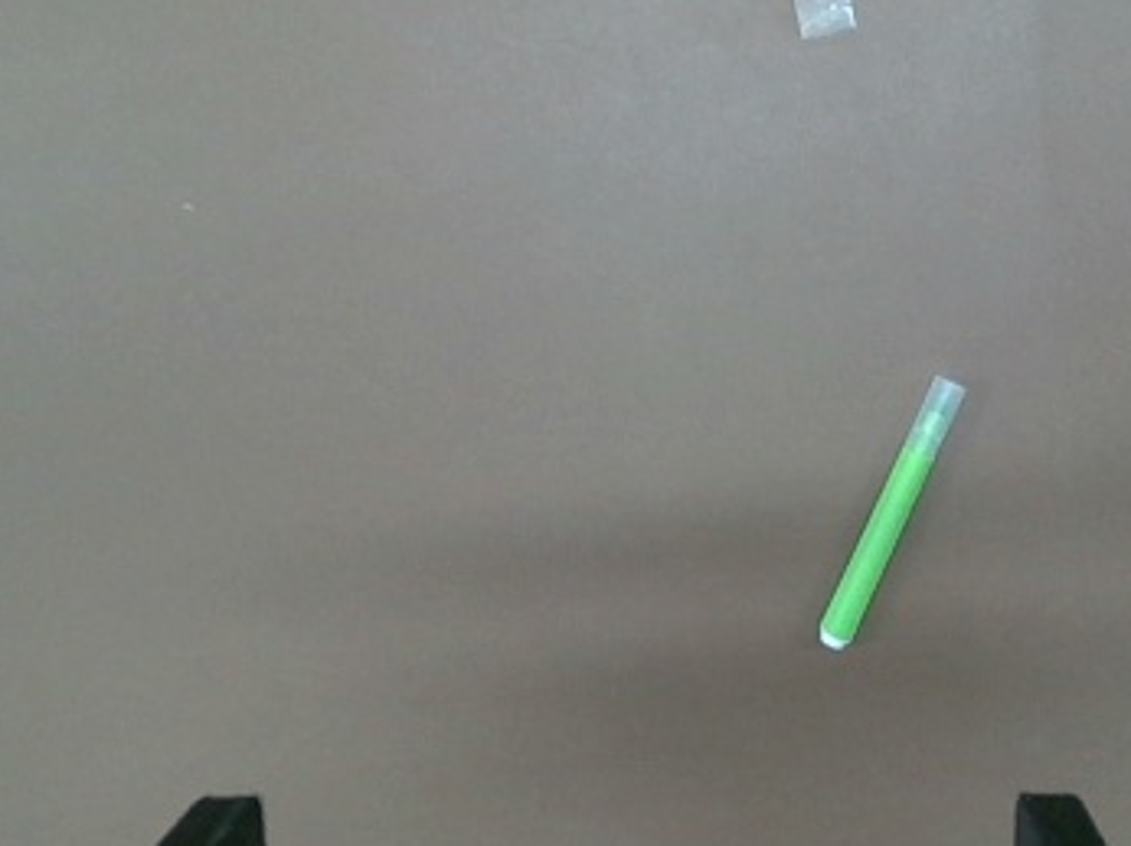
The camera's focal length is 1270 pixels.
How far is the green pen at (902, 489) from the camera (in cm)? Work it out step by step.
True size ≈ 12.9 cm
Edge pixels: (831, 644), (951, 383)
Size in pixels = √((951 - 831)² + (644 - 383)²) = 287 px
Distance = focal length · true size / size in pixels = 1270 · 12.9 / 287 = 57.1 cm
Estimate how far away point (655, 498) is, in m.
0.58
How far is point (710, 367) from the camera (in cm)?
57.4
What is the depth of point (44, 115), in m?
0.58
